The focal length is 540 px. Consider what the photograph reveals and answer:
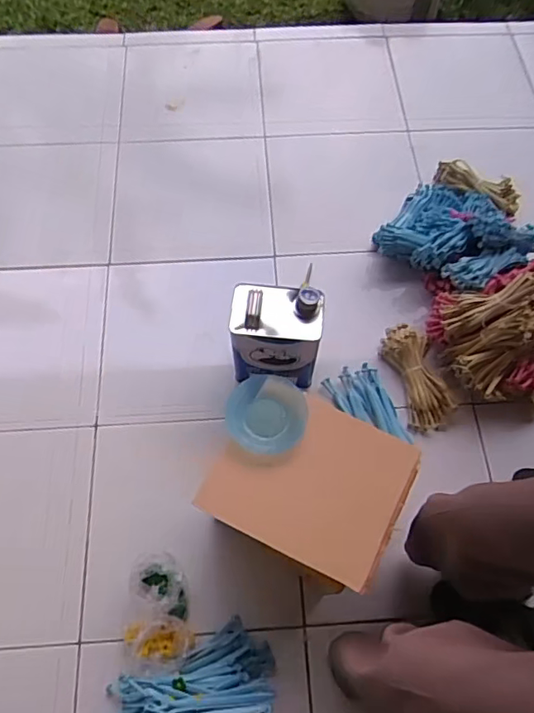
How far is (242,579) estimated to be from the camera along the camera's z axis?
982 millimetres

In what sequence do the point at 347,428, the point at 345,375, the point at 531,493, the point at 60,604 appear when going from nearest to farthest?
the point at 531,493, the point at 347,428, the point at 60,604, the point at 345,375

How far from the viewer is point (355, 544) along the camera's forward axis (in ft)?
2.567

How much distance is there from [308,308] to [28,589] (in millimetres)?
714

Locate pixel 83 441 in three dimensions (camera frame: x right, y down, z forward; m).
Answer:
(-0.365, 0.169, 1.084)

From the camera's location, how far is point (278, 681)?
0.916 m

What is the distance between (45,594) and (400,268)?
95.0 cm

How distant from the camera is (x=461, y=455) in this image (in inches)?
41.68

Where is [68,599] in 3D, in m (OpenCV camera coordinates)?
(-0.357, 0.435, 0.982)

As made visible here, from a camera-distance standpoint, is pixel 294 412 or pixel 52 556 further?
pixel 52 556

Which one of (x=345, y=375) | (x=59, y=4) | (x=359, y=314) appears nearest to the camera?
(x=345, y=375)

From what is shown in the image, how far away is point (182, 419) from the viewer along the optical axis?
111.5cm

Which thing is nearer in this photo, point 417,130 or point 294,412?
point 294,412

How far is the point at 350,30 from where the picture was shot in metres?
1.529

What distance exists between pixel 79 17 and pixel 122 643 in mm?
2004

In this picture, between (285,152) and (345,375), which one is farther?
(285,152)

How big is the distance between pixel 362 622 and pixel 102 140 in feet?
4.122

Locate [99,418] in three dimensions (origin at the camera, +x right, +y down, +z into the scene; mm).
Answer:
(-340, 125, 1106)

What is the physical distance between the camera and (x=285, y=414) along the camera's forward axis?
858 millimetres

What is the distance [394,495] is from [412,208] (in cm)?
72.1

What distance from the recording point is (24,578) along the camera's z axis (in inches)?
39.36

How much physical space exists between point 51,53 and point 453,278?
128.7 cm

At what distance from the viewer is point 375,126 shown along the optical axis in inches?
55.42
